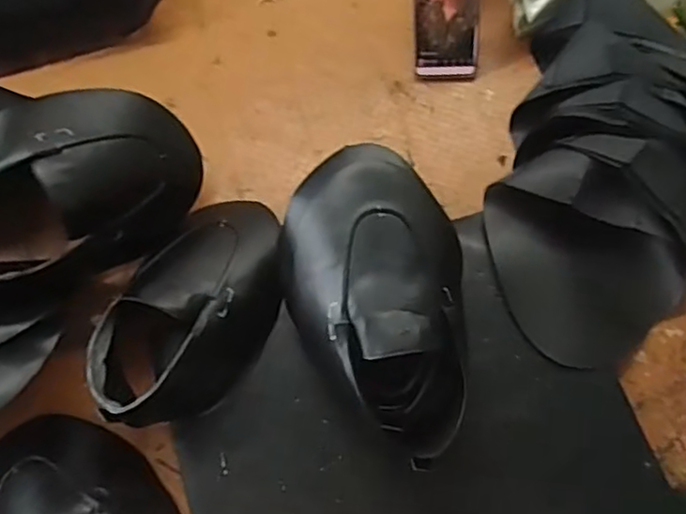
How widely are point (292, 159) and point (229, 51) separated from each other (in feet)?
0.55

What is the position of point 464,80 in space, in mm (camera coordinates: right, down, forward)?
(144, -210, 756)

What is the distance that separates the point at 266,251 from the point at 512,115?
320 millimetres

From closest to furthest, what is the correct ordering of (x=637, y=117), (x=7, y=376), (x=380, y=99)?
(x=7, y=376), (x=637, y=117), (x=380, y=99)

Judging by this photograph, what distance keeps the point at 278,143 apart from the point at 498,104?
0.851ft

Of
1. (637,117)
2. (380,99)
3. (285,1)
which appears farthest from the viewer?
(285,1)

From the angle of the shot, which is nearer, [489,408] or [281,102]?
[489,408]

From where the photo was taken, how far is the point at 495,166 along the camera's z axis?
0.71 m

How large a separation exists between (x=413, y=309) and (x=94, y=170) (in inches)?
12.45

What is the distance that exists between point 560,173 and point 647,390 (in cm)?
22.7

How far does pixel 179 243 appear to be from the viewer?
0.65 metres

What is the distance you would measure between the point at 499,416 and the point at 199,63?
526 mm

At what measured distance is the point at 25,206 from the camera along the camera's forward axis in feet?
2.18

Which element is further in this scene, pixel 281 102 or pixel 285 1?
pixel 285 1

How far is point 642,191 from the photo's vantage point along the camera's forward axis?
24.14 inches

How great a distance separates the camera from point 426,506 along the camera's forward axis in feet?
1.83

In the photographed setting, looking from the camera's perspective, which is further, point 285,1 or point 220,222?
point 285,1

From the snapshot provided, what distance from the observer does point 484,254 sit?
64.5cm

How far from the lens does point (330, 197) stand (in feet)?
1.89

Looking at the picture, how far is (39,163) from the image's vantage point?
56.3 centimetres

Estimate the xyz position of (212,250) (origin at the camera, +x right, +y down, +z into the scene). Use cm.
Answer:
(-12.7, -0.6, 64.1)

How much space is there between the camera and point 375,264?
1.808 ft

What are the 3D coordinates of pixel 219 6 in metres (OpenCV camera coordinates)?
(-0.161, -0.327, 0.852)
